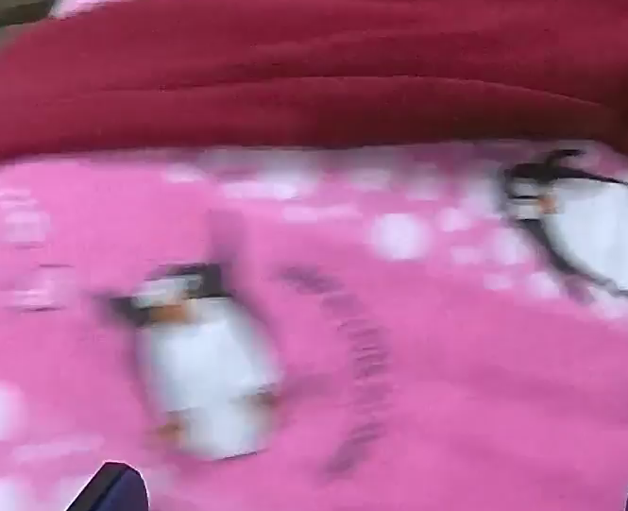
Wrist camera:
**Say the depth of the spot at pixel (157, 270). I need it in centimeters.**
13.5 centimeters

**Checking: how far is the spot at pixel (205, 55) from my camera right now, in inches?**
6.6 inches

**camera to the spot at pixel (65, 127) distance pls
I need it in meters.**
0.161 meters

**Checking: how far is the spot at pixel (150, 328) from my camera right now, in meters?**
0.127 meters

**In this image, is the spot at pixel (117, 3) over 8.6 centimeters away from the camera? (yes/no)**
yes

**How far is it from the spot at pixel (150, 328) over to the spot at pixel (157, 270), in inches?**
0.6 inches

